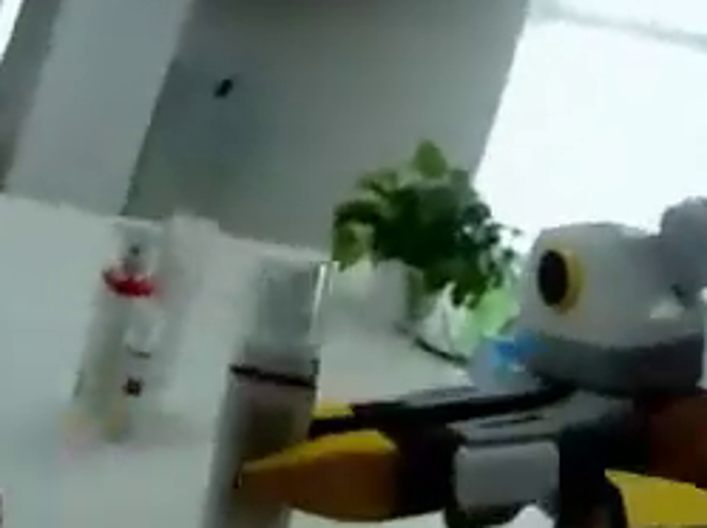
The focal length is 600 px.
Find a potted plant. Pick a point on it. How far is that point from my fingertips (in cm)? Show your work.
Where the fingertips would meet: pixel (284, 447), depth ~ 12.4 cm
Potted plant: pixel (415, 217), depth ~ 115.7 cm
Ahead = object depth - fingertip depth = 115.7 - 12.4 = 103.3 cm
Right of the fingertips ~ 23.4 cm
Down from the fingertips ~ -4.7 cm
Total distance = sqrt(ahead**2 + right**2 + down**2) = sqrt(103.3**2 + 23.4**2 + (-4.7)**2) = 106.0 cm
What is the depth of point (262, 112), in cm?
348.0
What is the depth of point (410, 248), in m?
1.167
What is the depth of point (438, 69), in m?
2.830
